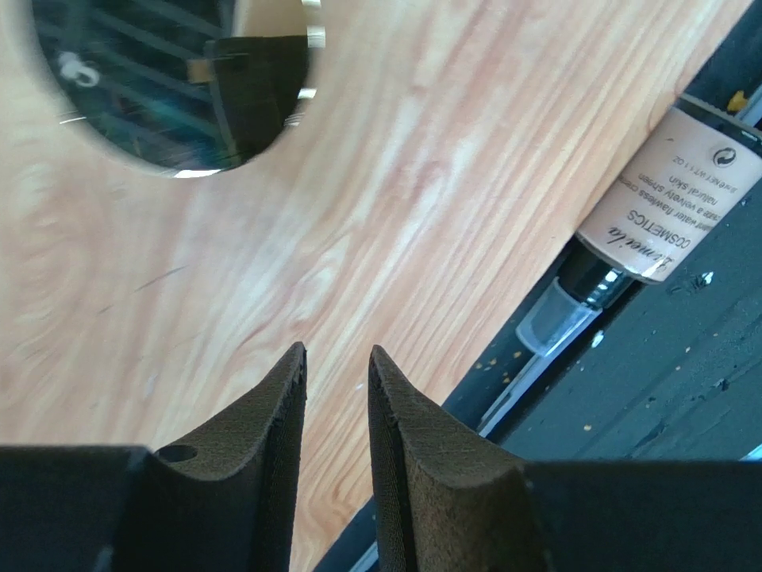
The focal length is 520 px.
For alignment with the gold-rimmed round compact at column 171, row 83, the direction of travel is left.
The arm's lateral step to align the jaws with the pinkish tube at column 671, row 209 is 102 mm to the right.
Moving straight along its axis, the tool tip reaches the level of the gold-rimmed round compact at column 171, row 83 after 13 mm.
